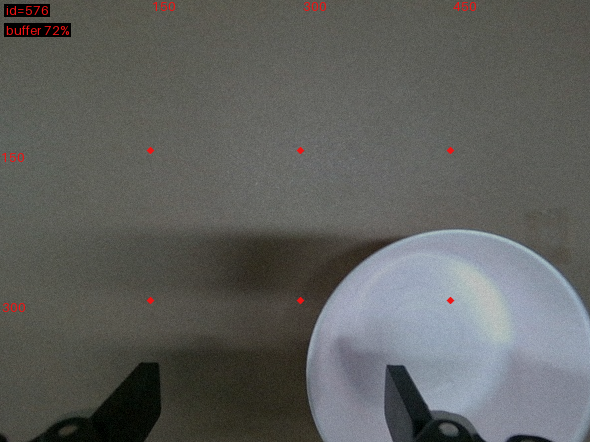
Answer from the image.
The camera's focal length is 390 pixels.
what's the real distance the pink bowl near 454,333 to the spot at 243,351 4.4 in
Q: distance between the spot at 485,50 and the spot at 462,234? 4.0 in
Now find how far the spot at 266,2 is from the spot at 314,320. 6.6 in
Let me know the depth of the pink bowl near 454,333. 7.9 in
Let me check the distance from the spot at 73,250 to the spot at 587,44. 11.4 in
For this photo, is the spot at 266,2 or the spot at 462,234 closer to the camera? The spot at 462,234
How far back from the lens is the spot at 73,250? 8.1 in
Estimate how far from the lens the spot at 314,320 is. 8.1 in
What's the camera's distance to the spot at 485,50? 7.7 in
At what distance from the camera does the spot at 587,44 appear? 7.7 in
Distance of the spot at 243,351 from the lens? 8.1 in
